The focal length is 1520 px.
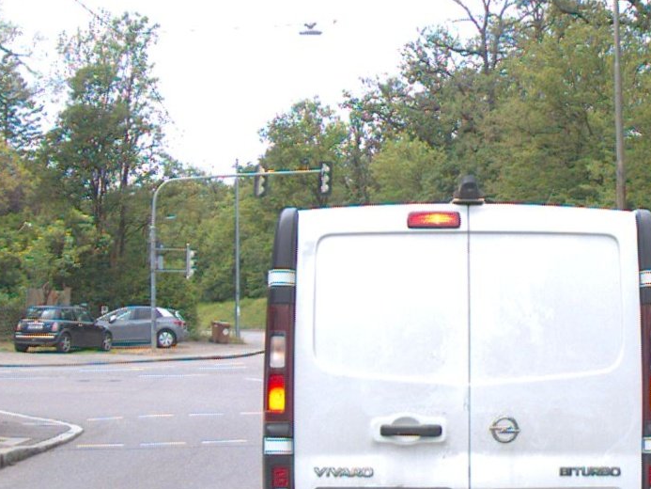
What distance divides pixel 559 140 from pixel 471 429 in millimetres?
63169

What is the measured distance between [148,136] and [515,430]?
2524 inches

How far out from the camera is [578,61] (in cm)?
6679

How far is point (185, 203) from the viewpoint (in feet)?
230

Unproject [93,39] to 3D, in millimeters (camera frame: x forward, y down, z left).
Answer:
(72544, -9119, 10764)

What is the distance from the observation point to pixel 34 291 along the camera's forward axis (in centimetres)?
5416

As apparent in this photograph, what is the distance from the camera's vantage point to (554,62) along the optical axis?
222 feet

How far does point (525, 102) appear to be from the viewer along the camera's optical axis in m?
73.1

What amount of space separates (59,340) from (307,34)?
1716cm

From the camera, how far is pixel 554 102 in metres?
67.6

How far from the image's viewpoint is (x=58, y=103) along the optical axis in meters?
73.9

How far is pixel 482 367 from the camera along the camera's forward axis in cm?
648

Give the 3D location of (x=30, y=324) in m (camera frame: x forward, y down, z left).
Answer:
(47.79, 2.39, 9.04)

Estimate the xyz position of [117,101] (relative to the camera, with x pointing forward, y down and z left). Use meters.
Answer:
(70.88, -6.23, 9.43)

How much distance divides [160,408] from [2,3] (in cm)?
4800

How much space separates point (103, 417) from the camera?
72.8 ft
